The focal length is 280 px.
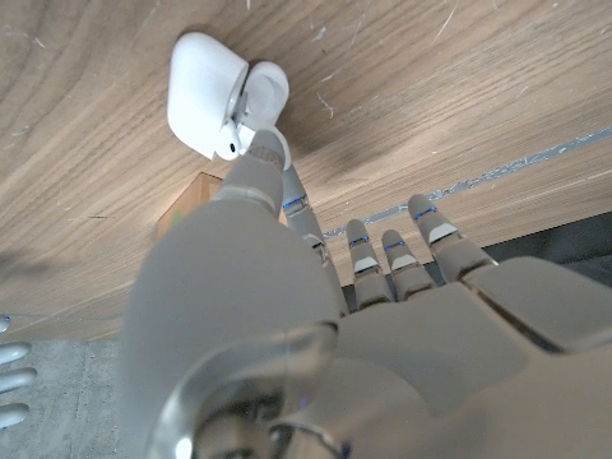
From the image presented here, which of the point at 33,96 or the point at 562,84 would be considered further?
the point at 562,84

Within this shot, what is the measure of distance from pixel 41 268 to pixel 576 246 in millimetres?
732

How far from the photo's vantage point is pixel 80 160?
19.2 cm

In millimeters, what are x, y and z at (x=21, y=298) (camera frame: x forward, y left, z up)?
(401, 387, -88)

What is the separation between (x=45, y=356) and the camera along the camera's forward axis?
2.125ft

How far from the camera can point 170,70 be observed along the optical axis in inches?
5.76

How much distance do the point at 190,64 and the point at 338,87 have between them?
79mm

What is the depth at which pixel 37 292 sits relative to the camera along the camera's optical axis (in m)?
0.389

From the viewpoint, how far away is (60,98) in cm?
15.3

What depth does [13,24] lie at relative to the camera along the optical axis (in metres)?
0.123

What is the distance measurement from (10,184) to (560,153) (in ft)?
1.451

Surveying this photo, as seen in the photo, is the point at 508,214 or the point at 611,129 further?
the point at 508,214

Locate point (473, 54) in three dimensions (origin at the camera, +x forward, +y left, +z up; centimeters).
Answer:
(15.7, -9.4, 9.0)

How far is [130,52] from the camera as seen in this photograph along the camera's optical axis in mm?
137

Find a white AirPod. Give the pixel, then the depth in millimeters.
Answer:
[230, 138], 151 millimeters

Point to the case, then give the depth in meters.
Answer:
(208,94), 0.139 meters

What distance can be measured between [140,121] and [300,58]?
0.325 ft

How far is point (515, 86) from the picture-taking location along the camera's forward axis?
7.08 inches

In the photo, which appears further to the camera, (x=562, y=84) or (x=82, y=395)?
(x=82, y=395)
